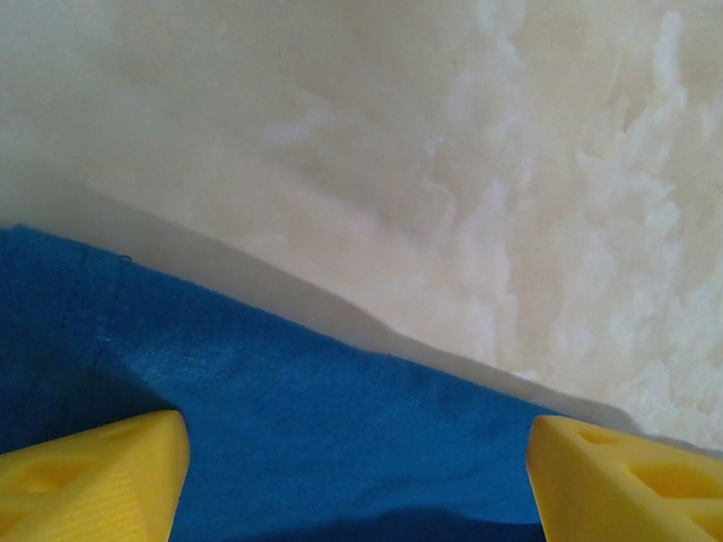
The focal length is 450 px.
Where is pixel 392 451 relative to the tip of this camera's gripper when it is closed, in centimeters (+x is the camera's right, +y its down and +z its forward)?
(1.0, 1.6, 3.2)

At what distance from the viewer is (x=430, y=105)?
0.114m

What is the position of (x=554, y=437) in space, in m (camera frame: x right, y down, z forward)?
(0.038, 0.031, 0.083)

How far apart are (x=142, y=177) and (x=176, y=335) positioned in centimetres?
3.3

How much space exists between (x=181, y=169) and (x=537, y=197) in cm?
10.5

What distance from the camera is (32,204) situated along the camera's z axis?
82 mm

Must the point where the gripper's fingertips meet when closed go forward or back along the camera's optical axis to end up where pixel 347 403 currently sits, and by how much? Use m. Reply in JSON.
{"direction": "forward", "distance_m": 0.019}

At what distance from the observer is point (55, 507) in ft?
0.190

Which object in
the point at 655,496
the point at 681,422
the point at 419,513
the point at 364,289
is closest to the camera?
the point at 655,496

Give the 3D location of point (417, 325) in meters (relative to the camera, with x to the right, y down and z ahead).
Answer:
(0.019, 0.015, 0.131)

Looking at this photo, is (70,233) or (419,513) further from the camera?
(419,513)

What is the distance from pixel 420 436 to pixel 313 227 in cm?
6.8

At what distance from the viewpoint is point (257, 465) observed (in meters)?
0.109

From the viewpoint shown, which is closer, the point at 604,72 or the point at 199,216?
the point at 199,216

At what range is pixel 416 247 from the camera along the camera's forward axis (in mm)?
124

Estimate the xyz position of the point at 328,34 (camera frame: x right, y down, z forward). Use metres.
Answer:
(-0.006, -0.053, 0.098)

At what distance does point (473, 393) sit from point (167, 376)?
8.9cm

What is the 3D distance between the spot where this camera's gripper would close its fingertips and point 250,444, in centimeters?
2.9

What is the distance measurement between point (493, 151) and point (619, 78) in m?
0.057

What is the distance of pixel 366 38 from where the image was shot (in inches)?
4.03

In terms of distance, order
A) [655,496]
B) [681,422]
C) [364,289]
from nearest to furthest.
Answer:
[655,496] < [364,289] < [681,422]

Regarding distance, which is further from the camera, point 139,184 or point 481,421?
point 481,421

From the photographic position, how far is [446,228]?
12.7 centimetres

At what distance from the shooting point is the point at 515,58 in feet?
0.402

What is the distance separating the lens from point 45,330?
0.079 m

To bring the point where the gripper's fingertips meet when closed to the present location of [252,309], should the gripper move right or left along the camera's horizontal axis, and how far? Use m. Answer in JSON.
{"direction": "left", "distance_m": 0.023}

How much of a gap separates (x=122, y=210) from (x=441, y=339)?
0.307 ft
